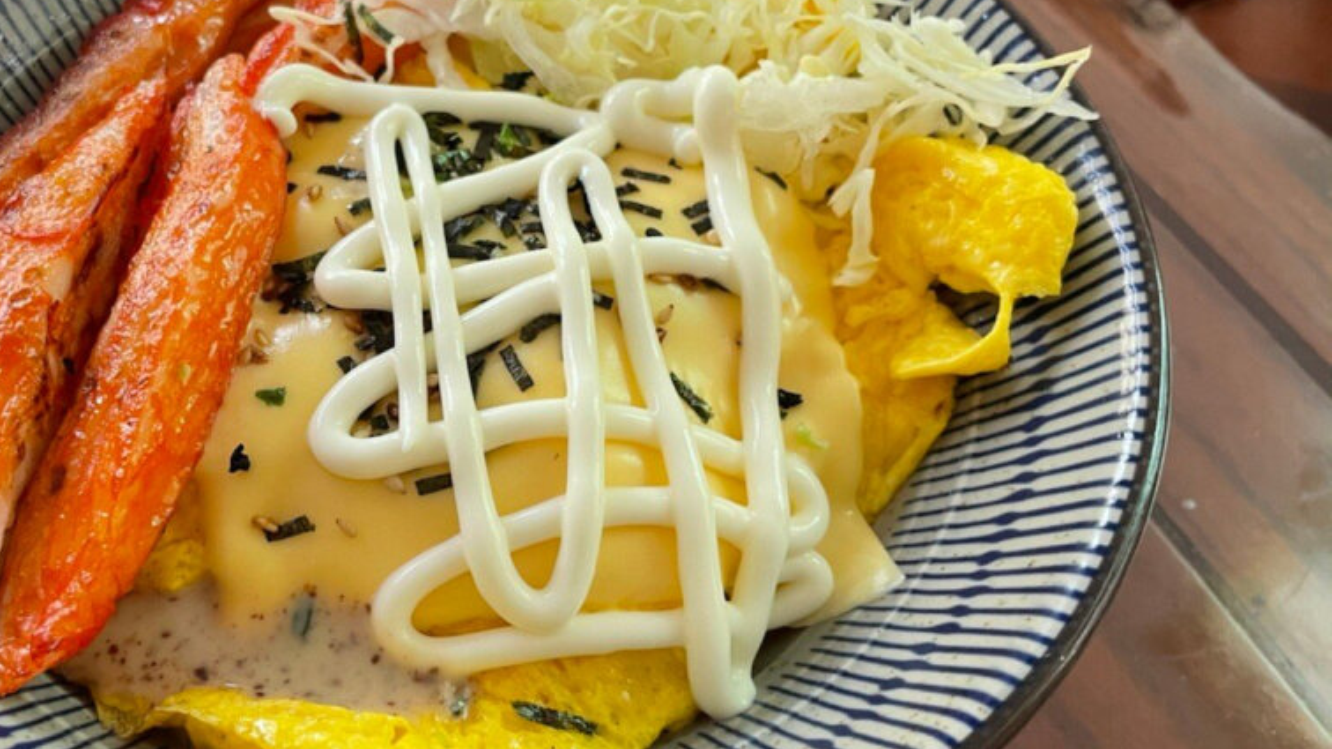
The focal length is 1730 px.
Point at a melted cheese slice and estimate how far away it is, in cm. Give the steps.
Pixel: (529, 467)
Opposite edges: (207, 457), (846, 372)
Size in pixels = sqrt((846 - 207)^2 + (457 - 372)^2) = 645 px
Actual size ≈ 8.7 cm
Distance from the camera = focal length * actual size / size in pixels = 1730 * 8.7 / 645 = 23.3 cm
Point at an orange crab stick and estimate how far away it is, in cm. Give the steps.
Pixel: (145, 385)
Opposite edges: (13, 691), (240, 62)
Size in pixels = sqrt((240 - 13)^2 + (691 - 62)^2) = 669 px
Actual size ≈ 8.9 cm
Distance from the camera = focal length * actual size / size in pixels = 1730 * 8.9 / 669 = 23.0 cm
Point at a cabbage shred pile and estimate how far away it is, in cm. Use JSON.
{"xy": [702, 13], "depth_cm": 27.6}
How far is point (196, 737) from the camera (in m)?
0.221
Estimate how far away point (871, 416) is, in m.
0.255
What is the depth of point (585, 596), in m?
0.225
